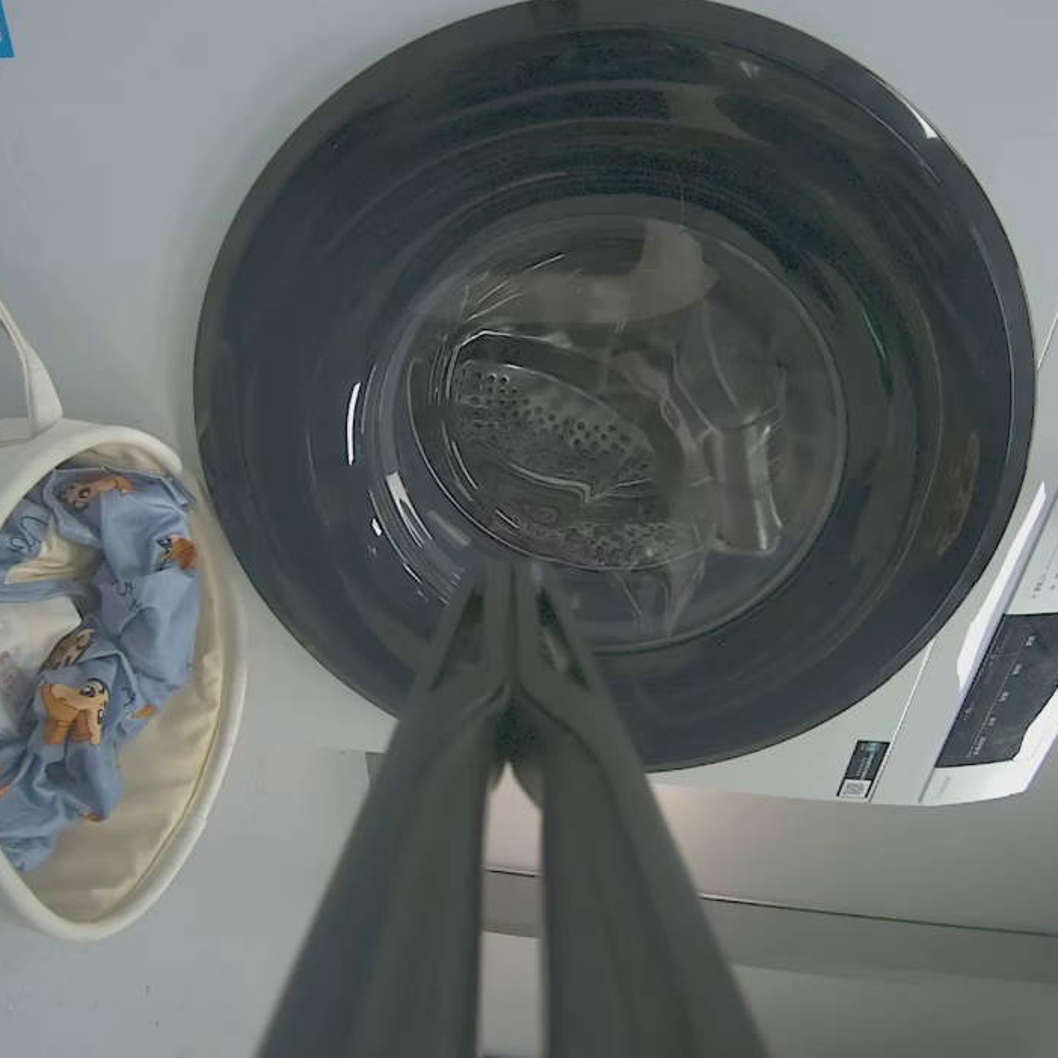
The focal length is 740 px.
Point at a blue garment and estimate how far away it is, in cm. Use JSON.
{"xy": [47, 784], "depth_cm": 42.0}
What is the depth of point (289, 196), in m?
0.384
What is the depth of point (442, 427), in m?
0.516
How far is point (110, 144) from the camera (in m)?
0.407
